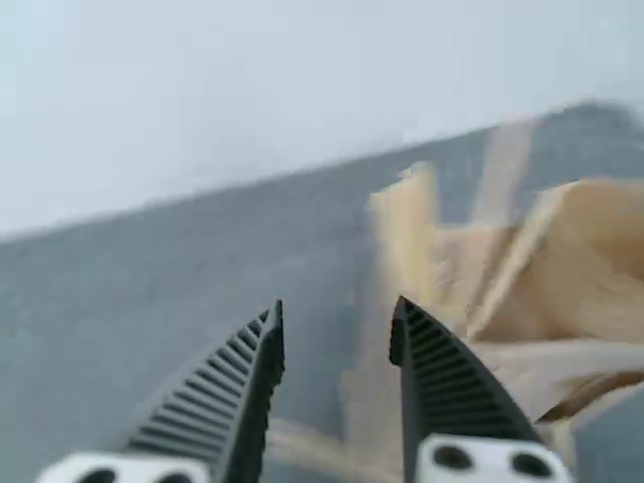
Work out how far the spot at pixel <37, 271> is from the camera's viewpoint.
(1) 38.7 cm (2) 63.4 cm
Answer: (1)
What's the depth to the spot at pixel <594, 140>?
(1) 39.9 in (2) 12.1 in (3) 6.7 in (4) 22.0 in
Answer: (4)
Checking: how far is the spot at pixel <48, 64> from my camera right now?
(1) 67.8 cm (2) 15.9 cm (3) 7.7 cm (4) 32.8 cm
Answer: (4)
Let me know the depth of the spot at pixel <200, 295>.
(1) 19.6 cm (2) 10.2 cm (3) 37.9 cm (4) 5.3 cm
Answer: (3)
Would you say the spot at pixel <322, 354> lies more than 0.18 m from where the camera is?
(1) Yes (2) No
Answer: (1)
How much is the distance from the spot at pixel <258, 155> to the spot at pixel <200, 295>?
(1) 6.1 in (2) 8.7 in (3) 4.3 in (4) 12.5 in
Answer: (1)
